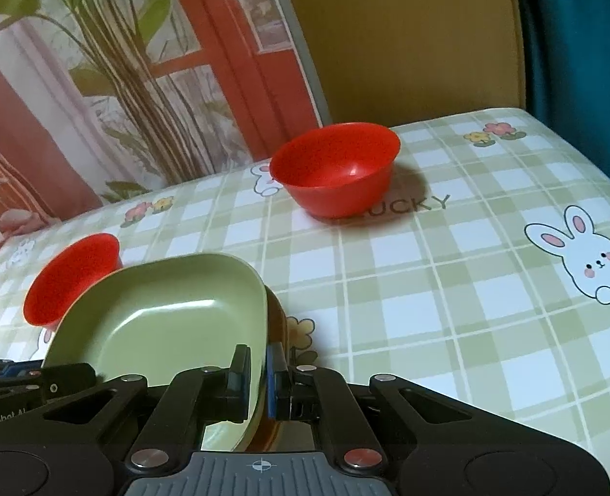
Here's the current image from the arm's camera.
Report the depth value at the spot at pixel column 451, row 16. Measure in millimetres. Use a full sentence. -> Relative to the camera, the spot at pixel column 451, row 16 sits at a depth of 357 mm.
What's the distance to the green square plate at column 176, row 316 from the camera position? Measure in millimetres. Use a full sentence. -> The green square plate at column 176, row 316 lies at roughly 208 mm from the camera.
Estimate the distance from the camera to the spot at pixel column 151, row 480. Measure in millimetres. Use a full sentence. -> The depth of the spot at pixel column 151, row 480 is 45 mm.
Estimate the camera's range to the orange-brown plate at column 276, row 325. Measure in millimetres. Use a full sentence. -> The estimated depth of the orange-brown plate at column 276, row 325 from the camera is 166 mm.
Looking at this photo, what's the depth of the spot at pixel column 222, row 304? Measure in millimetres. Use a full sentence. -> The depth of the spot at pixel column 222, row 304 is 205 mm.
How far back from the lens is the spot at pixel column 41, row 306? Measure in millimetres. Use a full sentence. -> Judging by eye, the spot at pixel column 41, row 306 is 283 mm from the camera.
